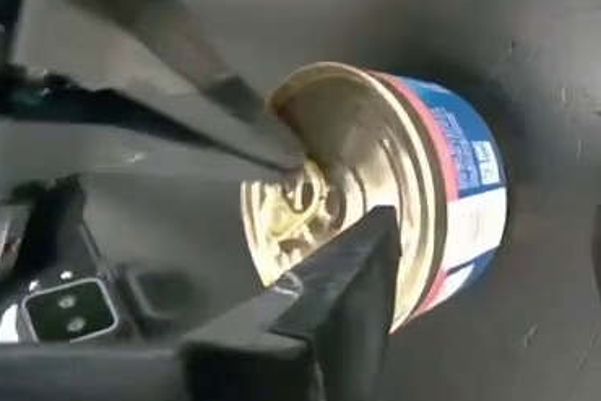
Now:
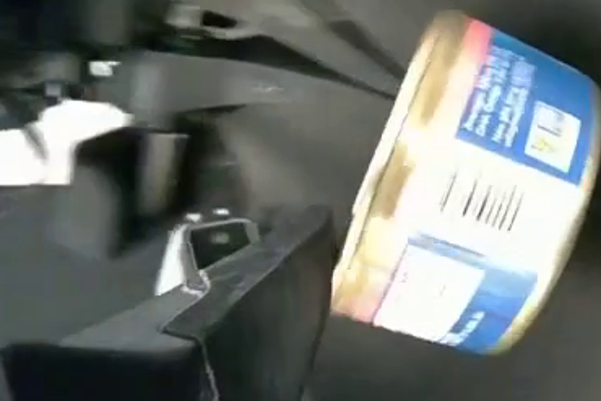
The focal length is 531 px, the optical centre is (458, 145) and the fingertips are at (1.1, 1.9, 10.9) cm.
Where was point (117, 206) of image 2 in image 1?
out of view
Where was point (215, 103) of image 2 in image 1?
[67, 172]
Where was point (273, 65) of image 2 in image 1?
[144, 132]
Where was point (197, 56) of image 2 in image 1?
[50, 120]
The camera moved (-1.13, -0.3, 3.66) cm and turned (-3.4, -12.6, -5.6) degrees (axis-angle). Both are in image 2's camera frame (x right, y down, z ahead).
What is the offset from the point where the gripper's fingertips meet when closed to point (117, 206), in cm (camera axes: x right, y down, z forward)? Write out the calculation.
Same point in image 1: out of view, so can't triangulate
Depth ≈ 17.5 cm
Right of the camera ≈ -11.4 cm
Down from the camera ≈ 2.1 cm
From the fingertips = (right, down, depth) − fingertips = (-11.4, 2.1, 17.5) − (1.1, 1.9, 10.9) = (-12.5, 0.2, 6.6) cm
Would the fingertips close on that exact spot? no
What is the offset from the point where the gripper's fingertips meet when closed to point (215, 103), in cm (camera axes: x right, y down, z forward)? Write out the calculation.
Same point in image 1: (67, 172)
Lens distortion: too large to triangulate
Depth ≈ 17.1 cm
Right of the camera = (x − centre x) × depth ÷ focal length = (215 − 458) × 17.1 ÷ 531 = -7.8 cm
Down from the camera = (y − centre y) × depth ÷ focal length = (103 − 145) × 17.1 ÷ 531 = -1.4 cm
From the fingertips = (right, down, depth) − fingertips = (-7.8, -1.4, 17.1) − (1.1, 1.9, 10.9) = (-8.9, -3.3, 6.2) cm
Would the fingertips close on that exact spot? no
